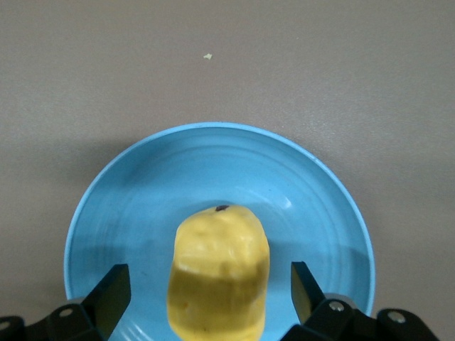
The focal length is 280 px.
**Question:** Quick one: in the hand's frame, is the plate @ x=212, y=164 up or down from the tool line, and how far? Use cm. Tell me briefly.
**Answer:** Go 6.2 centimetres up.

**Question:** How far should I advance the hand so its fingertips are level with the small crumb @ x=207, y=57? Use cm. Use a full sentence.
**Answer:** Along the gripper's pointing direction, the small crumb @ x=207, y=57 lies ahead of the fingertips by 3.6 centimetres.

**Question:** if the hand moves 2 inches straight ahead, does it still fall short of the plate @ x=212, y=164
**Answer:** no

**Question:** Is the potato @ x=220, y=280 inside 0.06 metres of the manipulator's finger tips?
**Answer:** yes

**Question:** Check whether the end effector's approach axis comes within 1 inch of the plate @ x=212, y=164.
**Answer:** no

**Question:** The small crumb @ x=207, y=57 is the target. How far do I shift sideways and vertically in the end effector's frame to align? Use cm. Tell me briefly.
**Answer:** Go 0.4 centimetres to the left and 13.3 centimetres up.

